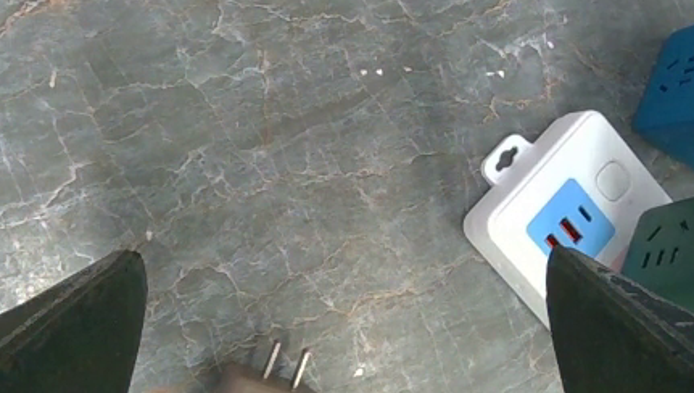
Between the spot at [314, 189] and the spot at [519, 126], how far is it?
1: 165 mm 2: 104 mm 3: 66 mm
2
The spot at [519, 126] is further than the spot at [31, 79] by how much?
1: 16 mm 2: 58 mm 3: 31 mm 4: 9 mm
2
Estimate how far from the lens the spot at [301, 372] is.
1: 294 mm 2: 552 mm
1
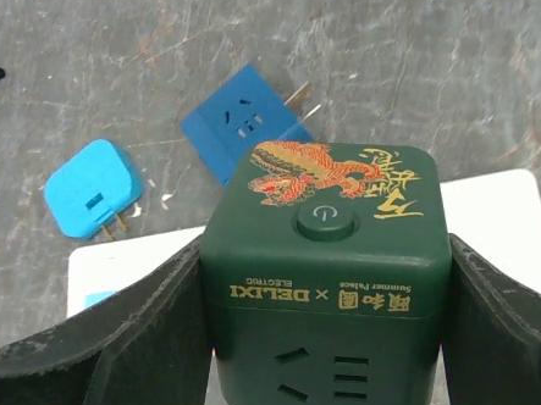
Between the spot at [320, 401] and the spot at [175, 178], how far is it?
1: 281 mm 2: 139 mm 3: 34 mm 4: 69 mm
1
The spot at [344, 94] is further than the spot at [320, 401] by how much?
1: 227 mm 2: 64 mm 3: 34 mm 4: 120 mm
1
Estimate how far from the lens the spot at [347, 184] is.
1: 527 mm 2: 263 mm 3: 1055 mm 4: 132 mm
4
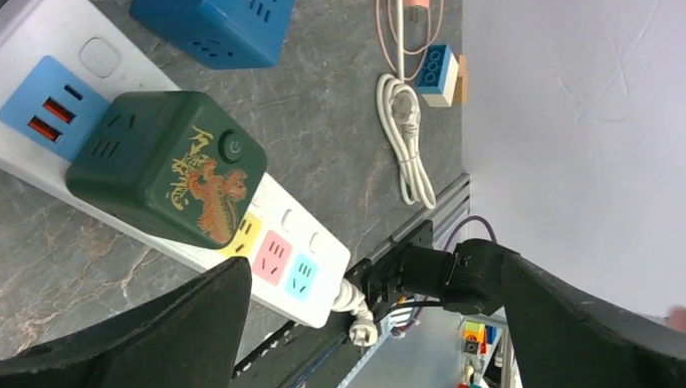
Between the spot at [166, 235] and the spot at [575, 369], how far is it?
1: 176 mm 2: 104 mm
1
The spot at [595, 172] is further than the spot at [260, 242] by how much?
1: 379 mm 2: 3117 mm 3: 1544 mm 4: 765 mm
1
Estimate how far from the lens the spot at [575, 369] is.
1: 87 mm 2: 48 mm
1
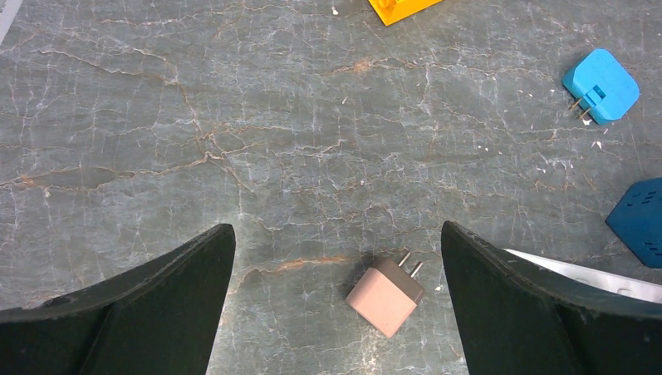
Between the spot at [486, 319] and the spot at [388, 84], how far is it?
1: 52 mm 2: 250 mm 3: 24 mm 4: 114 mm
2
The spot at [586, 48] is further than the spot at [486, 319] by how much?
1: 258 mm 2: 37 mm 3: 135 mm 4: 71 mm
1
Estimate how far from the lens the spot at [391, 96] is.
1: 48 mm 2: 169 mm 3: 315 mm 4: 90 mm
3
